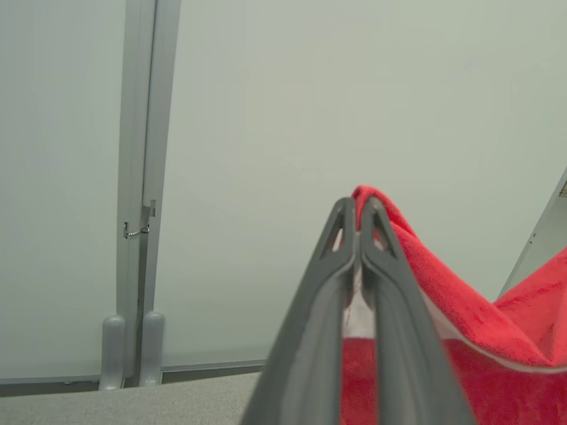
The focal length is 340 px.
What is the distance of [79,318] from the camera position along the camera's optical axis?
0.67 meters

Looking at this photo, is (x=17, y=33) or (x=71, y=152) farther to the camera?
(x=71, y=152)

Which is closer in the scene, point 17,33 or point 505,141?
point 17,33

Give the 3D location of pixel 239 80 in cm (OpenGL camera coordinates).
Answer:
(-6.6, 20.6, -53.0)

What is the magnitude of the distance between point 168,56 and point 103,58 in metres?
0.08

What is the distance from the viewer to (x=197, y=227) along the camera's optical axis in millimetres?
632

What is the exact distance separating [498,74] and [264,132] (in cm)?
47.6

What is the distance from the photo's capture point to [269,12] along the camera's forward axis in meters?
0.49

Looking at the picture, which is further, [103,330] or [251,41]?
[103,330]

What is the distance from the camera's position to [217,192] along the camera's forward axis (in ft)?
1.99

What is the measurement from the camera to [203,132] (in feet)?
1.83

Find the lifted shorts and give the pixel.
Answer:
[560, 338]

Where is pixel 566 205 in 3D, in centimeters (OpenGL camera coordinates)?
(260.3, 4.4, -268.2)

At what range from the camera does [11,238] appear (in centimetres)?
57.9

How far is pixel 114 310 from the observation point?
0.68 metres

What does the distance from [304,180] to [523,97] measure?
0.50 meters

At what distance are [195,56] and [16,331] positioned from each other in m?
0.57

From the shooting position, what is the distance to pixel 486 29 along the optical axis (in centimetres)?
54.2
